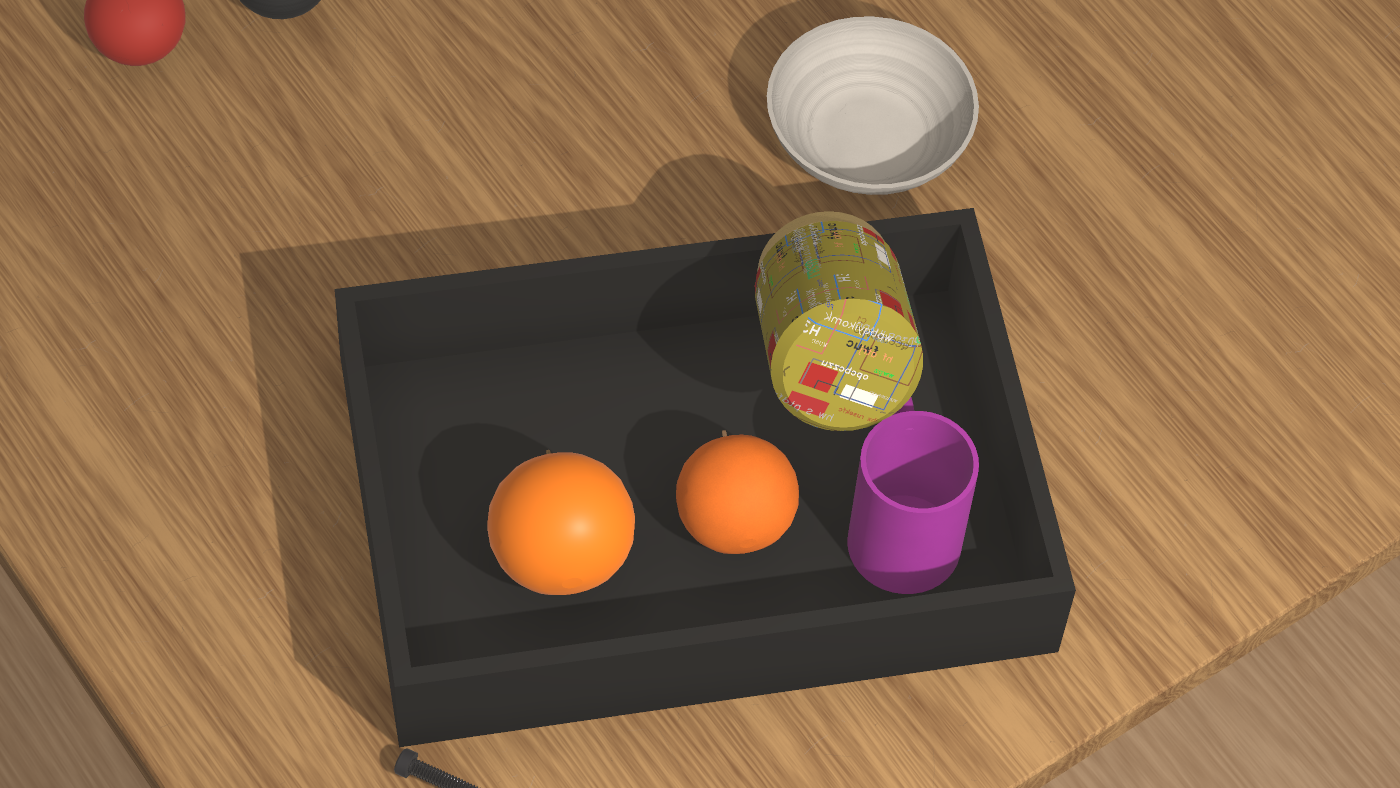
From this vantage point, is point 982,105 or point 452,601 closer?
point 452,601

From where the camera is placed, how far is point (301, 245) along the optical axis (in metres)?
2.13

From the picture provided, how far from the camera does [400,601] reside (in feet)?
6.30

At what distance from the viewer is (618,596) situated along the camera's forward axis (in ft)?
6.60

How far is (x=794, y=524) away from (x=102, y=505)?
0.40 m

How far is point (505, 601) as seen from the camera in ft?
6.58

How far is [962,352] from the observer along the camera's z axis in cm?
210.7

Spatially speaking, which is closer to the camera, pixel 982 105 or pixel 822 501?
pixel 822 501

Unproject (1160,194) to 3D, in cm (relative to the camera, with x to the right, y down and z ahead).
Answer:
(28.6, -12.4, 217.8)

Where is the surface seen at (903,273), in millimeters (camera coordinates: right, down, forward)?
(122, -72, 2104)

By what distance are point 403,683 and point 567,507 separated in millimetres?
137

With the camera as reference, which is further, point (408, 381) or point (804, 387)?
point (408, 381)

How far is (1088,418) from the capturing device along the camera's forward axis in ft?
6.86

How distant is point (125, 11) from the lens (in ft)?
7.06

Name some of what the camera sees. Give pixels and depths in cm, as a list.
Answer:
- mug (915, 478): 203.1 cm

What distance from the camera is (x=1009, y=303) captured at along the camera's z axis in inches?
83.89

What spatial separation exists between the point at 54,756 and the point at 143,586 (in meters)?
0.69

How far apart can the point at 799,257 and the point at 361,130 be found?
34.3cm
